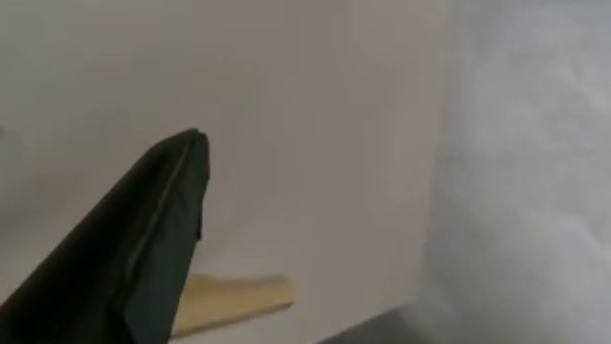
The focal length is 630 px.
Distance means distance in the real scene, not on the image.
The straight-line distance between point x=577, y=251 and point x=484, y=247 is 10.8 cm.
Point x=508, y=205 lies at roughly 72.2 cm from the camera.
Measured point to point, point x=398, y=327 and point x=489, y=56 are 35.3 cm apart.
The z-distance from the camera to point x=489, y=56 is 75.3 cm.
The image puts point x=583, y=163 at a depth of 69.5 cm.
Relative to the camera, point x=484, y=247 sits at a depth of 72.7 cm.
